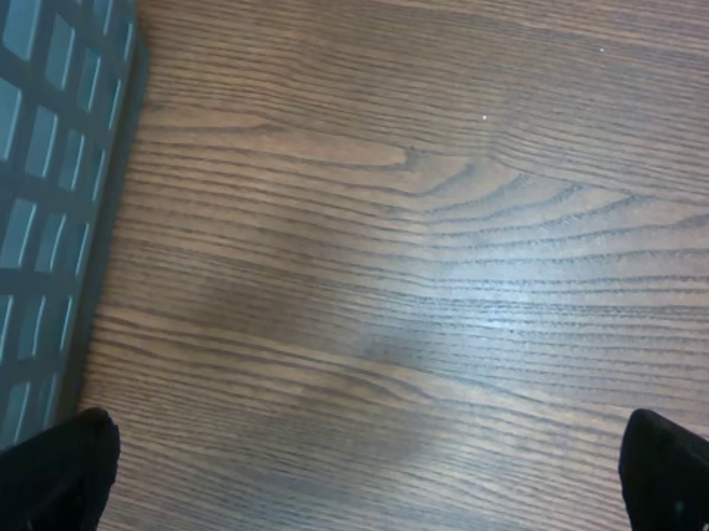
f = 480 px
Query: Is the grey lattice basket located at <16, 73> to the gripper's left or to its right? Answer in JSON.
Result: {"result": "left"}
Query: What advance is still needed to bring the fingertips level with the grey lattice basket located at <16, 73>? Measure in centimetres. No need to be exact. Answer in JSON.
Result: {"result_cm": 10}
